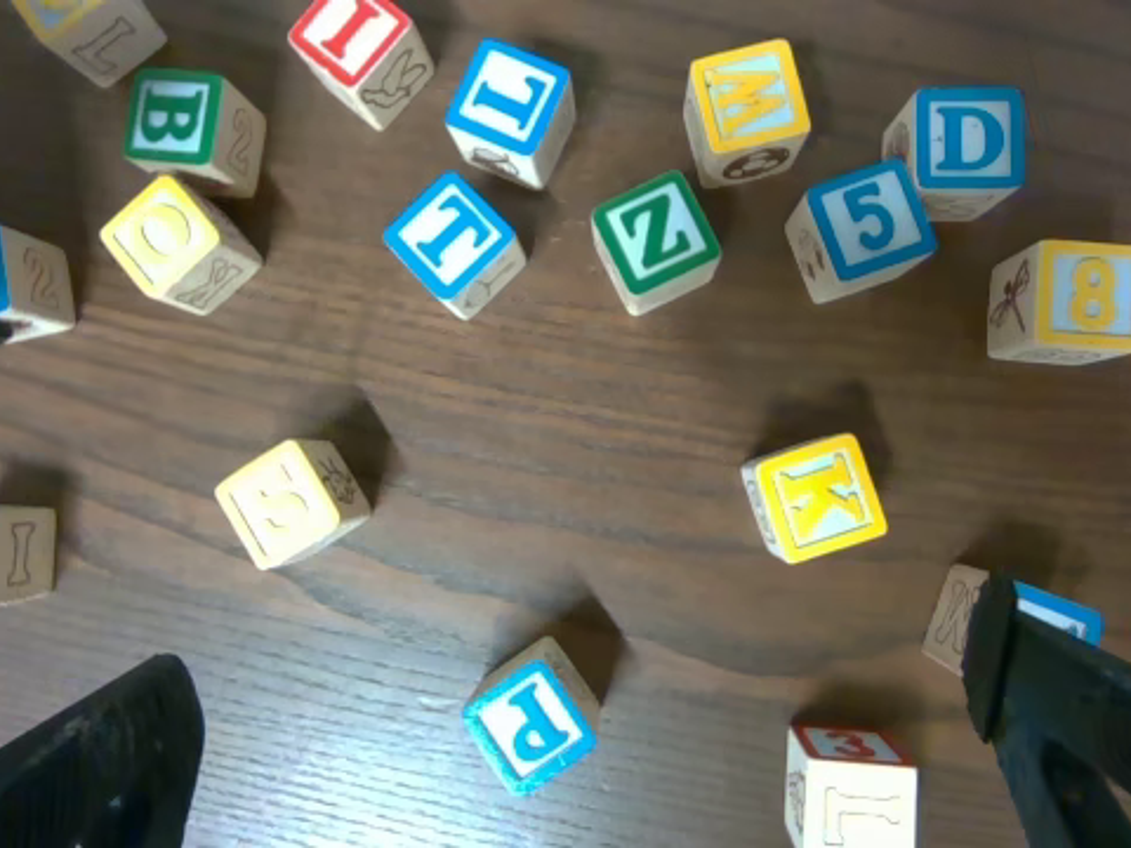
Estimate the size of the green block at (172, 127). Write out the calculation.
Real span ≈ 2.9 cm
Opposite edges: (168, 161), (181, 71)
Span in the image = √((181 − 168)² + (161 − 71)²) = 91 px
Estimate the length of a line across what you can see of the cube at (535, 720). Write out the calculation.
Real span ≈ 3.3 cm
Opposite edges: (500, 670), (568, 766)
Span in the image = √((568 − 500)² + (766 − 670)²) = 118 px
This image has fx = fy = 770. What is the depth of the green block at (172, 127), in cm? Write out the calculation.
Distance from the camera = focal length × real span ÷ span in the image = 770 × 2.9 ÷ 91 = 24.5 cm
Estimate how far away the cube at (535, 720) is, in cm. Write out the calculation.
Distance from the camera = focal length × real span ÷ span in the image = 770 × 3.3 ÷ 118 = 21.5 cm
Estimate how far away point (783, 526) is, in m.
0.216
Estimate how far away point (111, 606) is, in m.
0.261
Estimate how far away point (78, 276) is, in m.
0.269
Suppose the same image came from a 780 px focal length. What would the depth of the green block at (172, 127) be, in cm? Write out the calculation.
Distance from the camera = focal length × real span ÷ span in the image = 780 × 2.9 ÷ 91 = 24.9 cm
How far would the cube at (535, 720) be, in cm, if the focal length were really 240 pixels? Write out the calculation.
Distance from the camera = focal length × real span ÷ span in the image = 240 × 3.3 ÷ 118 = 6.7 cm
